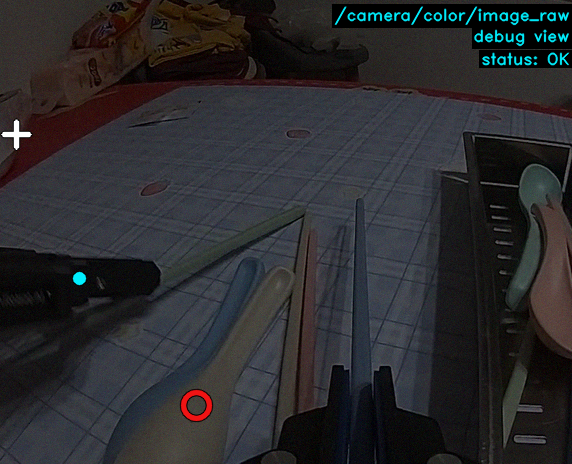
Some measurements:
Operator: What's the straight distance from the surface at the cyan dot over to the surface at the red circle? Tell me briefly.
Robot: approx 2.7 inches
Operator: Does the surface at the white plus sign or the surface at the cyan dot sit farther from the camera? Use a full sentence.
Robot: I'd go with the surface at the white plus sign.
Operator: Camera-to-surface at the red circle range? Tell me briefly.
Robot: I'd estimate 6.4 inches.
